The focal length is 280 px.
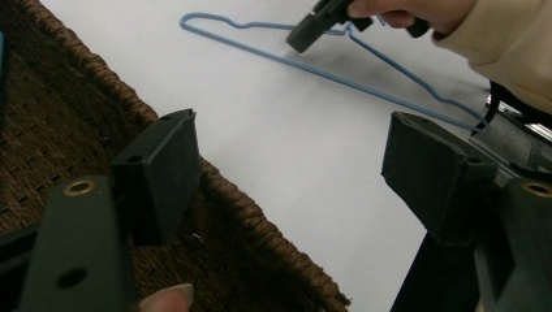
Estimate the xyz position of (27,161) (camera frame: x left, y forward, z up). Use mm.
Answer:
(186, 210, -4)

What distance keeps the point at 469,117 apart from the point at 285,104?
24.6cm

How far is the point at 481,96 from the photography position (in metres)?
0.388

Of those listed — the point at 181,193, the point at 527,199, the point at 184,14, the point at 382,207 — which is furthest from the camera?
the point at 184,14

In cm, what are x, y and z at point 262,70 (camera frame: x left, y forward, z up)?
(1.6, 32.0, 9.7)

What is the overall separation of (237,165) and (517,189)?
0.205 meters

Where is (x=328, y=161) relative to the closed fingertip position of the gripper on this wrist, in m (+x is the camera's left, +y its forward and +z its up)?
(-0.047, 0.168, -0.010)

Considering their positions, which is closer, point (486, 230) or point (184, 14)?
point (486, 230)

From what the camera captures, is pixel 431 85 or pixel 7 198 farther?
pixel 431 85

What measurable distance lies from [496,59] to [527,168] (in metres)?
1.330

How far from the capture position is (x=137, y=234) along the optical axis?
0.080 m

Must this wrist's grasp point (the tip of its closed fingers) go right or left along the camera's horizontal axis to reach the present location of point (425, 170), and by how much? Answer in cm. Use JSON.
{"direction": "right", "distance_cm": 4.2}

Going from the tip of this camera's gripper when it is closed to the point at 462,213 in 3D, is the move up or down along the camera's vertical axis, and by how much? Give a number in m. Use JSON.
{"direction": "down", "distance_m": 0.021}

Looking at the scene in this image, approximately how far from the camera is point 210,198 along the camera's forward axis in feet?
0.366

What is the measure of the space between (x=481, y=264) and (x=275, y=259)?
0.203 ft

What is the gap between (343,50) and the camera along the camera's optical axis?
374mm

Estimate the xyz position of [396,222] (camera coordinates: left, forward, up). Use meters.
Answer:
(-0.110, 0.257, -0.061)

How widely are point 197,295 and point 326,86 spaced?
0.824 feet

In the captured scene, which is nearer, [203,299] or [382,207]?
[203,299]

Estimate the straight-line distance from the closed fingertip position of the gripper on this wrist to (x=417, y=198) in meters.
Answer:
0.048

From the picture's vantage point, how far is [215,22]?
0.345 metres

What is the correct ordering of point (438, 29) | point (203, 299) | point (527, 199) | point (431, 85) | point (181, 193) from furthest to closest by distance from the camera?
point (431, 85) > point (438, 29) > point (203, 299) > point (181, 193) > point (527, 199)

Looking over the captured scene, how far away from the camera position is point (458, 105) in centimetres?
36.6

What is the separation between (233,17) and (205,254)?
293 millimetres

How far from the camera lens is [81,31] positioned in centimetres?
29.1

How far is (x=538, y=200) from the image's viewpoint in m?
0.064

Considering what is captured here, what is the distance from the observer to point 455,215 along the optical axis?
7.9cm
